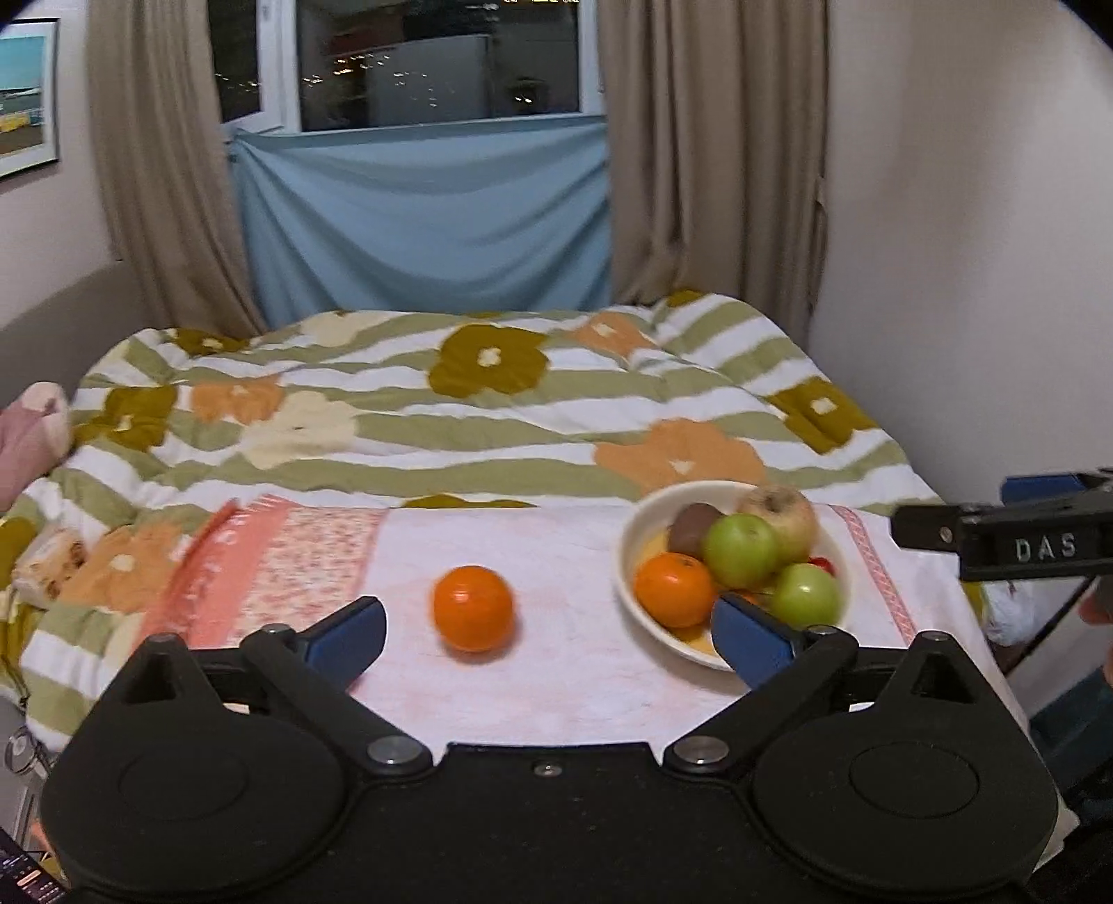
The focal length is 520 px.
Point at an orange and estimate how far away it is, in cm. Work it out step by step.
Location: (474, 608)
Edges: (473, 565), (473, 657)
Apparent span = 657 − 565 = 92 px
Real span ≈ 6.5 cm
Distance = focal length × real span / apparent span = 520 × 6.5 / 92 = 36.7 cm
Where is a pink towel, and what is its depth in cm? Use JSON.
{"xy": [556, 681], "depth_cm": 34.3}
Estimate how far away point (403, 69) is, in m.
1.13
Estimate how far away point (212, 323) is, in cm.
135.1
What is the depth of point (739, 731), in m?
0.07
